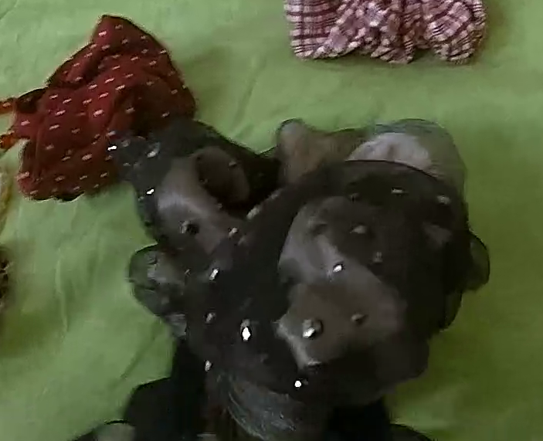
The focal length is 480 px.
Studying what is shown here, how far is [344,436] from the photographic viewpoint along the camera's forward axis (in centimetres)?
7.9

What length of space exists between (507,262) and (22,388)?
15.6 centimetres

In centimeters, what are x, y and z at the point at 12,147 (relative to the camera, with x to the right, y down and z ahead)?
(-12.8, -3.6, 20.8)

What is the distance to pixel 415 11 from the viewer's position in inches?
6.49

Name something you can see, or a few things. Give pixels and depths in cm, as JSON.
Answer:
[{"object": "grey-black studded scrunchie", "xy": [321, 261], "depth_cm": 7.6}]

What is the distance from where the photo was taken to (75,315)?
14.6 centimetres

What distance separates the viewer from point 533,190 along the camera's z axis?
0.136 m

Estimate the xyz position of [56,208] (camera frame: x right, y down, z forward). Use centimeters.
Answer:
(-8.5, -0.5, 17.6)

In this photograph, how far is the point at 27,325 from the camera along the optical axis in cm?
14.7

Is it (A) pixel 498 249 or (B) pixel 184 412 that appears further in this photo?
(A) pixel 498 249

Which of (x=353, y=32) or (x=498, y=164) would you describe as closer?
(x=498, y=164)

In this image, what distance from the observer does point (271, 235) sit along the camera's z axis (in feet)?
0.272

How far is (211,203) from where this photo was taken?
0.095 metres

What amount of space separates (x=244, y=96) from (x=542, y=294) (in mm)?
131

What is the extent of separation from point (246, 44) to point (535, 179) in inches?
5.41

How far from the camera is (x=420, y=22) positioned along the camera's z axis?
6.57 inches

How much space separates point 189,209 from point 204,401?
39mm

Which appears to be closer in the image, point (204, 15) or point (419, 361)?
point (419, 361)
